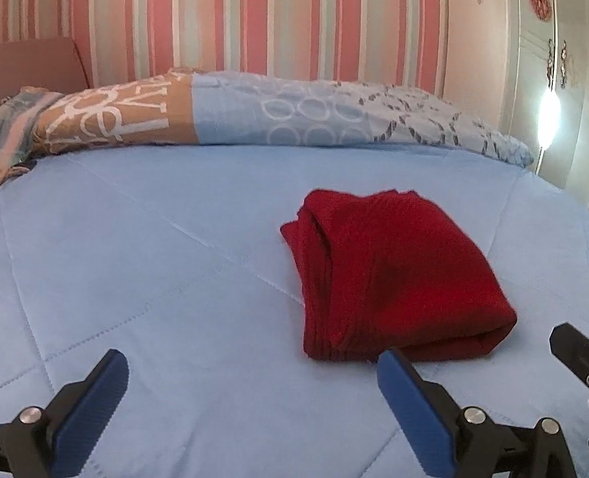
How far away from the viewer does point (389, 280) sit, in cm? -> 27.9 cm
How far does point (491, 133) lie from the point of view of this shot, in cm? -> 98.3 cm
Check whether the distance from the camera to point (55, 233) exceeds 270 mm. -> yes
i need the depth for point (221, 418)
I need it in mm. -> 198 mm
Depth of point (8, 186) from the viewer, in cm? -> 56.0 cm
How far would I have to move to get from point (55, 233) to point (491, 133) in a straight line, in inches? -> 52.9 in
